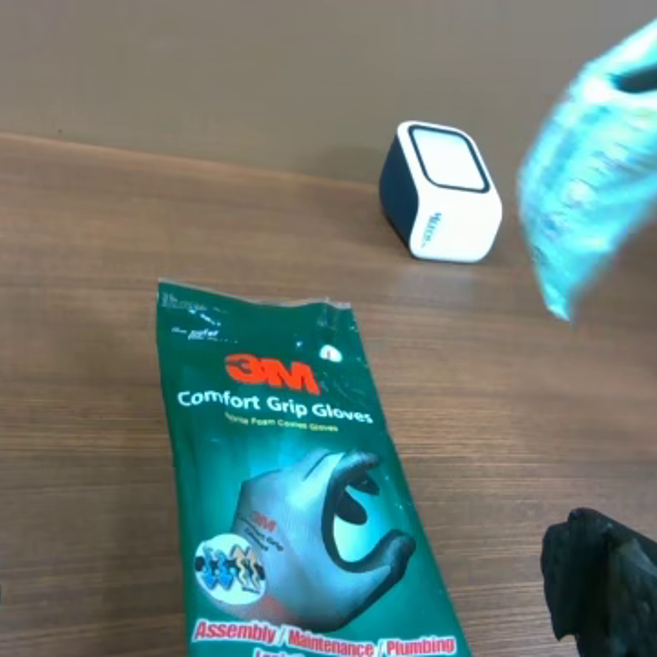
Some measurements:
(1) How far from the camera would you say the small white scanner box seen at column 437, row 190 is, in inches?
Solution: Around 20.7 inches.
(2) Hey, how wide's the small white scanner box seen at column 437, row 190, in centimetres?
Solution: Something like 11.5 centimetres.
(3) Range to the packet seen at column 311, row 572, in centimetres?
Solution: Somewhere near 24.9 centimetres.
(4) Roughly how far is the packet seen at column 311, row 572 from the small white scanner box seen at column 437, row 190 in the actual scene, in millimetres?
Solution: It's about 378 millimetres.
